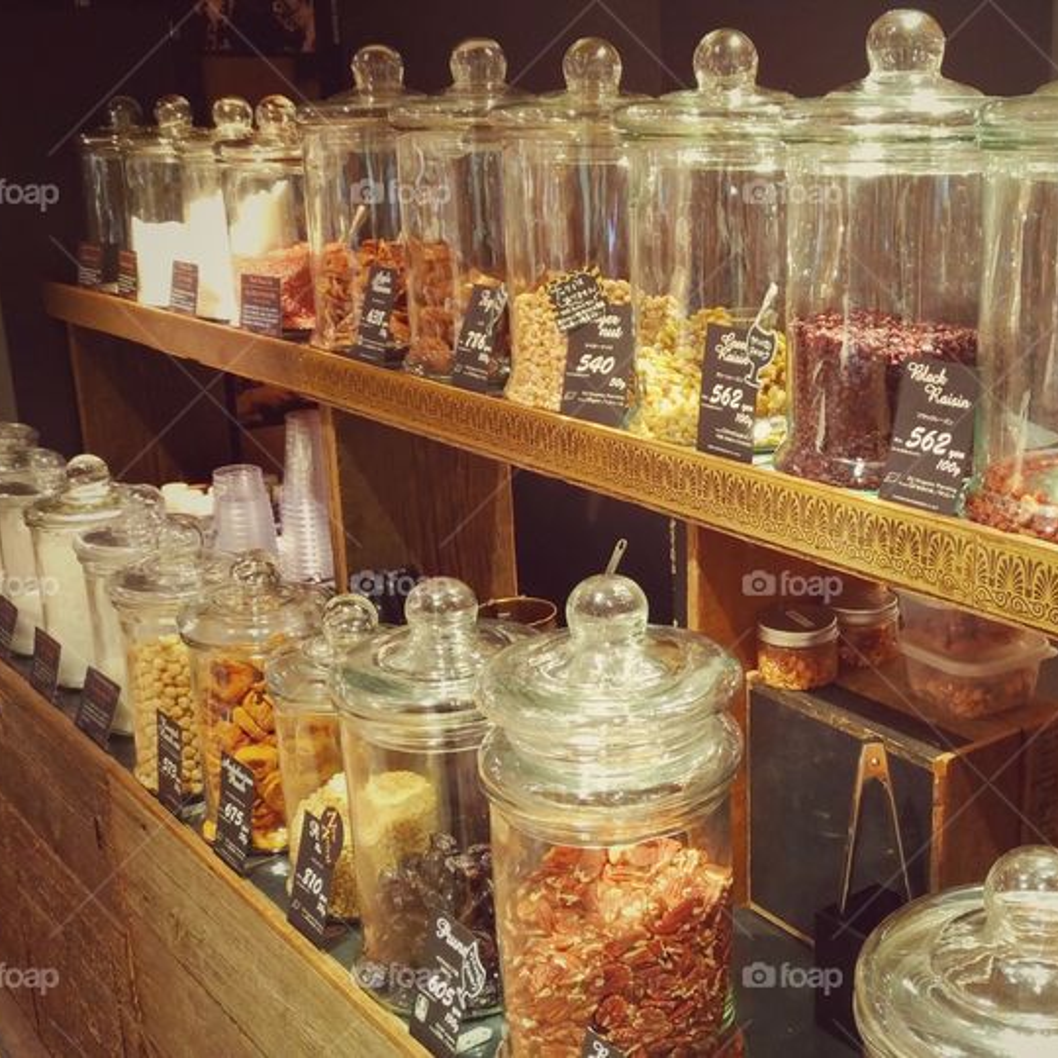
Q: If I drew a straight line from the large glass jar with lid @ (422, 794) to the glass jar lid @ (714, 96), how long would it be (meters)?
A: 0.6m
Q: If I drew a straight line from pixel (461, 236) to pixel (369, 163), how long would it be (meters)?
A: 0.2m
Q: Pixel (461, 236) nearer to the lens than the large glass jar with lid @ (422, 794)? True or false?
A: false
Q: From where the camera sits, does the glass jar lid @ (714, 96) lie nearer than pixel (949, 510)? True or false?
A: false
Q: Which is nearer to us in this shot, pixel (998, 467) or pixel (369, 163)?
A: pixel (998, 467)
